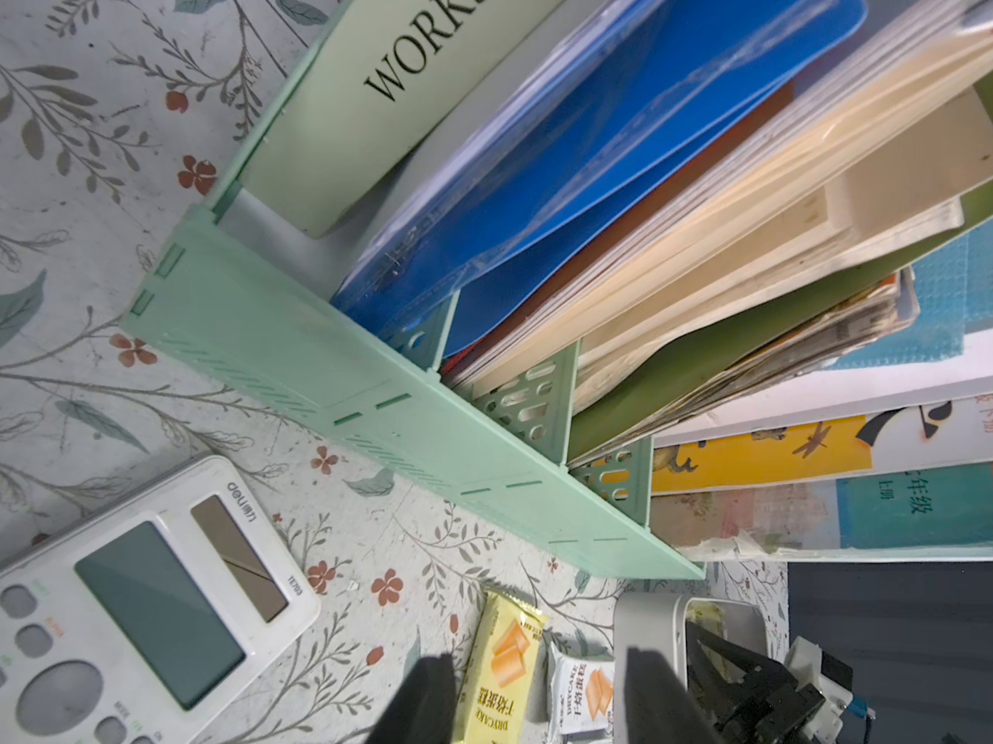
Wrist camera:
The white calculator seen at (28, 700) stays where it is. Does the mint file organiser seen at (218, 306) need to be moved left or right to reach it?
left
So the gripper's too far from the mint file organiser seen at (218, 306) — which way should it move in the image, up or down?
up
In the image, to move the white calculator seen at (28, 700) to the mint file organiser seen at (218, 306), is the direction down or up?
up
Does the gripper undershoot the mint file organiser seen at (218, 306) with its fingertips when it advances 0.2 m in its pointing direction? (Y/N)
N
